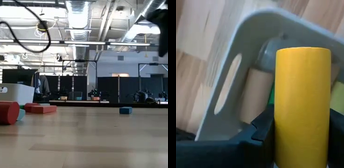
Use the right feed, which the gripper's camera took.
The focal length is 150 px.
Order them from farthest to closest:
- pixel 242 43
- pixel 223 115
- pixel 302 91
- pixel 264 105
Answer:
pixel 264 105 > pixel 223 115 > pixel 242 43 > pixel 302 91

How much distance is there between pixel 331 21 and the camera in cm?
16.4

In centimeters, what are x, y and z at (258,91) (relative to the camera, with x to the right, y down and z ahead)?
(-0.1, 0.8, 16.4)

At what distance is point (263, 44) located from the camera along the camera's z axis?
0.18m

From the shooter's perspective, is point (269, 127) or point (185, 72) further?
point (185, 72)

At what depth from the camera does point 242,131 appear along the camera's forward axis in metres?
0.07

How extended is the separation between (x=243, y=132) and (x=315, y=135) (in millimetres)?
34

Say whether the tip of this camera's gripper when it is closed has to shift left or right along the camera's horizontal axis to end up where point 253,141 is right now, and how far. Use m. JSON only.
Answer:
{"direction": "left", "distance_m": 0.029}

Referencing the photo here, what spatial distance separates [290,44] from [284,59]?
0.11 metres

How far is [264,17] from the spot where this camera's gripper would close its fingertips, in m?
0.07

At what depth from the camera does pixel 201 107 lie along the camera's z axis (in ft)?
0.70

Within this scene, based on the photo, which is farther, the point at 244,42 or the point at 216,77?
the point at 216,77

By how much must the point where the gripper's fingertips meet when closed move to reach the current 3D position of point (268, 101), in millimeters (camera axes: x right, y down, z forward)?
(-16, 0, 69)

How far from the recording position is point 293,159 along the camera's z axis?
7.2cm

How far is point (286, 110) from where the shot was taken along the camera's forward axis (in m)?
0.07

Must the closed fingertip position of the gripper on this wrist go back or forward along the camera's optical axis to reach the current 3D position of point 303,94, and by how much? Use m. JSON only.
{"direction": "back", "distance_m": 0.036}

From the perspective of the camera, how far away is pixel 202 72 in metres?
0.20

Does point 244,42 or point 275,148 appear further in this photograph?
point 244,42

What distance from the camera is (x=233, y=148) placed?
0.04 m

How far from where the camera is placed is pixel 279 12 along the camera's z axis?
95 millimetres

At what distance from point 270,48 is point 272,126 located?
12.1 cm

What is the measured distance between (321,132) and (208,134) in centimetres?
9.8

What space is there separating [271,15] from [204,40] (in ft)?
0.38

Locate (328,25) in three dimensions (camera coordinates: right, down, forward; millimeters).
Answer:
(78, -68, 166)

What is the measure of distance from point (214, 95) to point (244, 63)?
46 millimetres

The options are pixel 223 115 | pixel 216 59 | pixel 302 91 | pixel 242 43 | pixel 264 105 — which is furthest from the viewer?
pixel 216 59

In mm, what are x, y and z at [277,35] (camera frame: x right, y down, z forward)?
(19, -54, 169)
